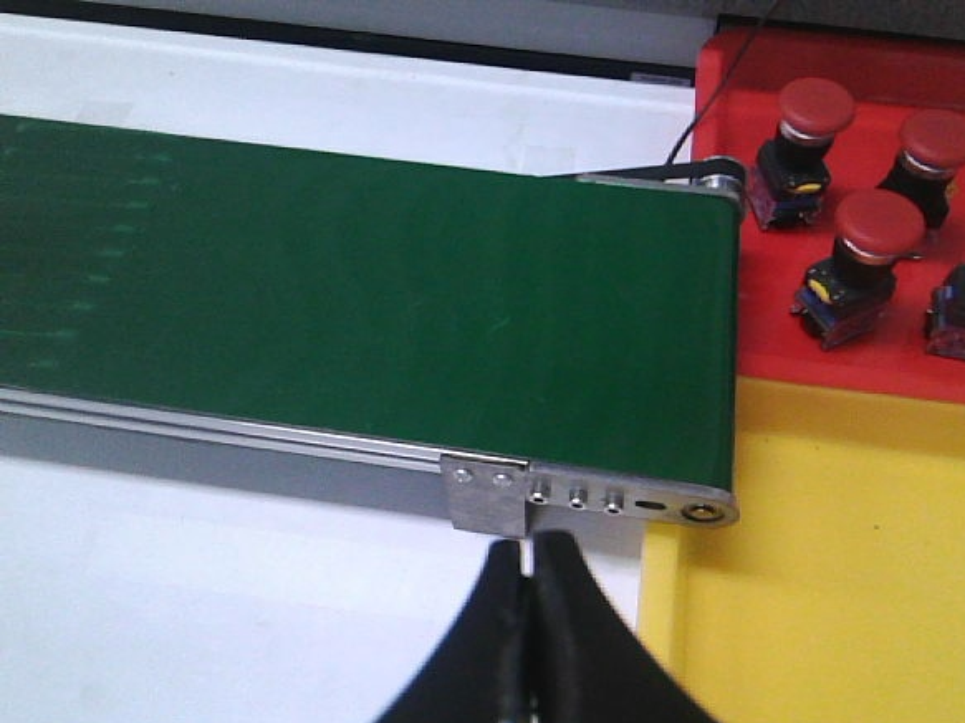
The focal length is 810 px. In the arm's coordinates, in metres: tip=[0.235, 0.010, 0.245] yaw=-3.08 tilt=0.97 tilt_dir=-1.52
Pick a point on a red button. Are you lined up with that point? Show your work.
Red button: pixel (815, 103)
Going straight down, the gripper lands: below the image
Offset right in the image ≈ 0.141 m
Offset up in the image ≈ 0.297 m
Image right, in the arm's axes = (cos(yaw), sin(yaw)) = (cos(-3.08), sin(-3.08)) = (-0.998, -0.062)
Image up, in the arm's axes = (-sin(yaw), cos(yaw)) = (0.062, -0.998)
Move = offset right · image right + offset up · image up = 0.141 · (-0.998, -0.062) + 0.297 · (0.062, -0.998) = (-0.122, -0.305) m
Target = tip + move = (0.235, 0.010) + (-0.122, -0.305) = (0.113, -0.295) m
Distance to move = √((-0.122)² + (-0.305)²) = 0.328 m
Lined up (within 0.02 m)? 0.328 ≥ 0.02, so no
